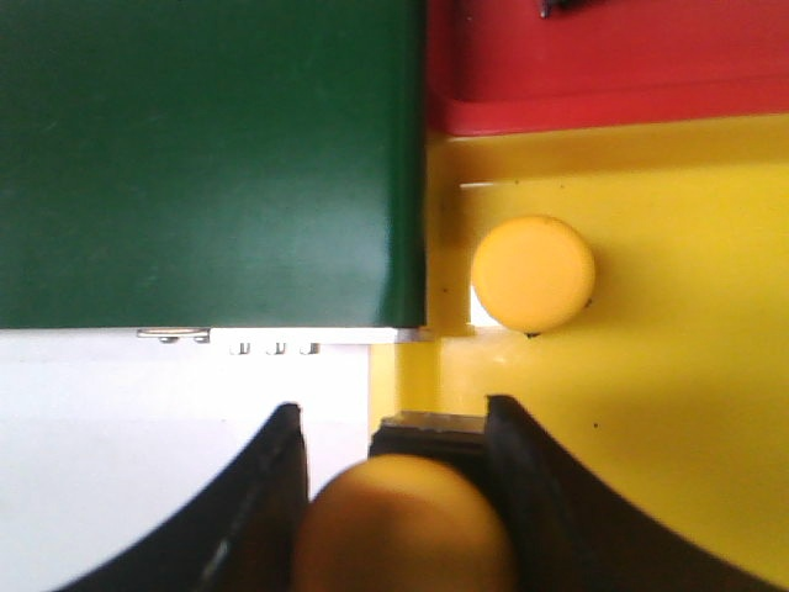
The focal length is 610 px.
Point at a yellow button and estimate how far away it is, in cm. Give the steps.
Location: (533, 268)
Endpoints: (480, 300), (587, 246)
Size in pixels = √((587 - 480)² + (300 - 246)²) = 120 px
Actual size ≈ 3.7 cm
Distance from the camera = focal length · actual size / size in pixels = 610 · 3.7 / 120 = 18.8 cm
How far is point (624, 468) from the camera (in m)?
0.251
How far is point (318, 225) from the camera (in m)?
0.217
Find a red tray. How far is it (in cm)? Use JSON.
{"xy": [607, 62], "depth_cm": 26.1}
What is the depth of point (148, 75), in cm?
23.8
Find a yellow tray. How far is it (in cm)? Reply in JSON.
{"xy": [661, 387], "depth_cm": 25.0}
